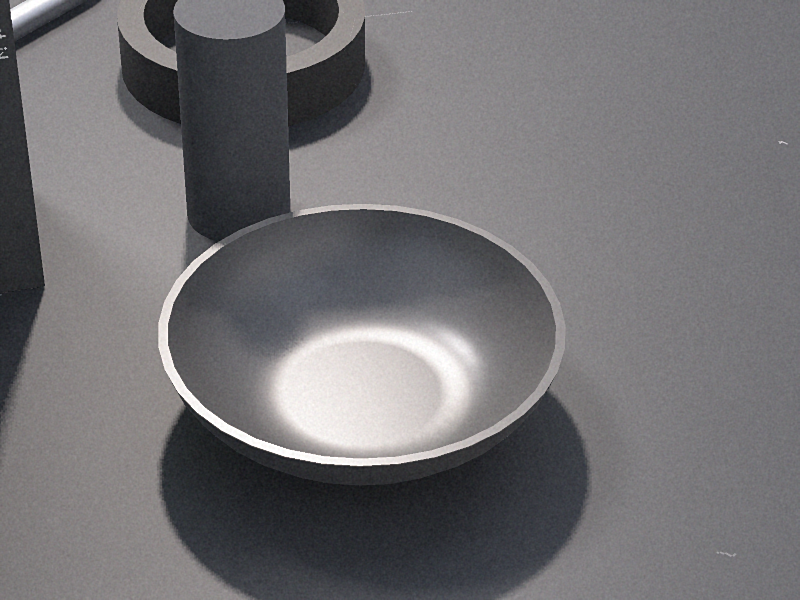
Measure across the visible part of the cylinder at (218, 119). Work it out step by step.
True size ≈ 3.6 cm
Edges: (181, 121), (287, 118)
Apparent size = √((287 − 181)² + (121 − 118)²) = 106 px
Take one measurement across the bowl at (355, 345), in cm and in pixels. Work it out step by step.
True size ≈ 12.5 cm
Edges: (158, 345), (564, 345)
Apparent size = 564 − 158 = 406 px
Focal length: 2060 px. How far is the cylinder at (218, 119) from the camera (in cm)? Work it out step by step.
Depth = focal length × true size / apparent size = 2060 × 3.6 / 106 = 70.0 cm
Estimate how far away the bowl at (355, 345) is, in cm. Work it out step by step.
Depth = focal length × true size / apparent size = 2060 × 12.5 / 406 = 63.4 cm
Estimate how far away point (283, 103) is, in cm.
70.4
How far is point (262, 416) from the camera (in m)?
0.651
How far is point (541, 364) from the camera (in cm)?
64.3
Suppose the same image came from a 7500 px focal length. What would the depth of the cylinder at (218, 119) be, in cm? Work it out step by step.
Depth = focal length × true size / apparent size = 7500 × 3.6 / 106 = 254.7 cm
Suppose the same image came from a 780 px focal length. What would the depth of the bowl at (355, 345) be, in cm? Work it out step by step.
Depth = focal length × true size / apparent size = 780 × 12.5 / 406 = 24.0 cm
